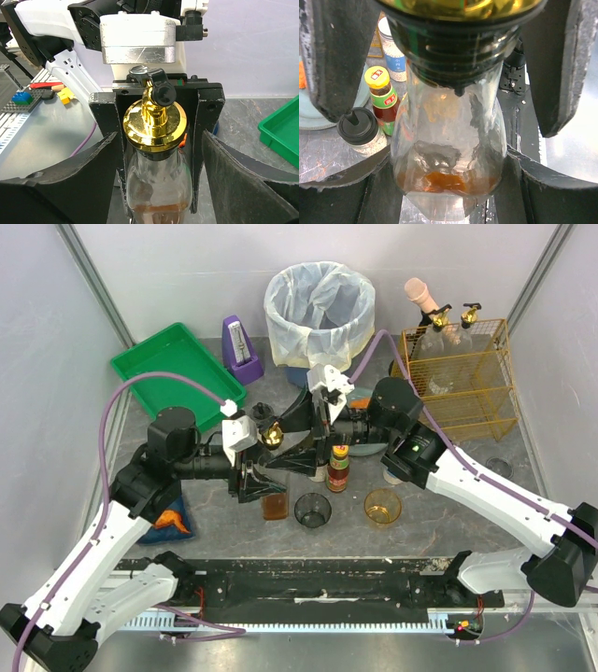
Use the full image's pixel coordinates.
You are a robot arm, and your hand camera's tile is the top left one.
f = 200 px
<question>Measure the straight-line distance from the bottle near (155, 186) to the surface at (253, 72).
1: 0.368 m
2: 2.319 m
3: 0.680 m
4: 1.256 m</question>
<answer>3: 0.680 m</answer>
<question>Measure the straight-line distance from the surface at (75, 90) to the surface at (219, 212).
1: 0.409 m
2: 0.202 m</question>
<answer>1: 0.409 m</answer>
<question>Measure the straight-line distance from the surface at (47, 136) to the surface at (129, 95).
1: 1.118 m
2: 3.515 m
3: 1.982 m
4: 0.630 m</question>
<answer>4: 0.630 m</answer>
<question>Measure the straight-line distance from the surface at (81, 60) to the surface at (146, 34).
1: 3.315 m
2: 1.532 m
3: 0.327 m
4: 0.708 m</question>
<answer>4: 0.708 m</answer>
